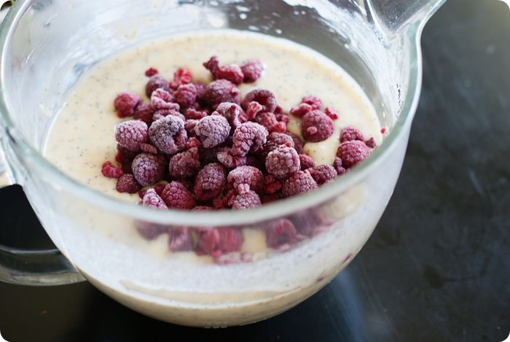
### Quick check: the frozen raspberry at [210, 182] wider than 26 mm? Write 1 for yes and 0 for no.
0

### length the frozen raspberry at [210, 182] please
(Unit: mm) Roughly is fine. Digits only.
22

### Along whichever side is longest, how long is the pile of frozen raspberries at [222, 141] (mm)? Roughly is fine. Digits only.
141

